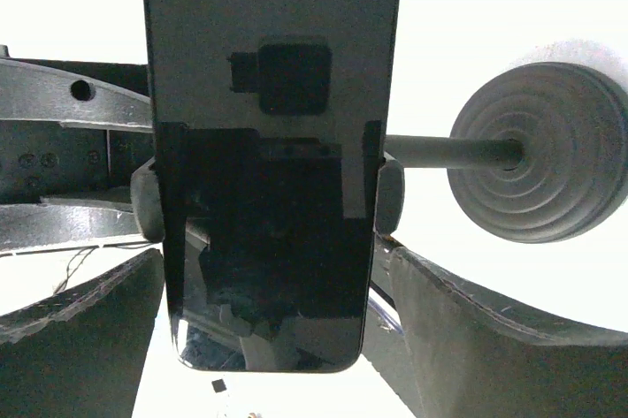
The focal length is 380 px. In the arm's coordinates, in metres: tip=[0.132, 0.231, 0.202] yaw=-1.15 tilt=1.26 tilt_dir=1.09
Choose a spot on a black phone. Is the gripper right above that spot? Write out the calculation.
Black phone: at (270, 64)
Spot straight below the gripper: (540, 227)
Gap right in the image ≈ 0.035 m, after correcting for the viewing angle (in raw pixels, the point is left of the landing spot)
Gap up in the image ≈ 0.060 m
Image right, in the arm's axes = (cos(yaw), sin(yaw)) = (cos(-1.15), sin(-1.15)) = (0.408, -0.913)
Image up, in the arm's axes = (-sin(yaw), cos(yaw)) = (0.913, 0.408)
Move = gap right × image right + gap up × image up = 0.035 × (0.408, -0.913) + 0.060 × (0.913, 0.408) = (0.069, -0.007) m
New position = tip + move = (0.132, 0.231) + (0.069, -0.007) = (0.201, 0.224) m
Distance to move = √(0.069² + (-0.007)²) = 0.069 m
Lined up (within 0.02 m)? 0.069 ≥ 0.02, so no
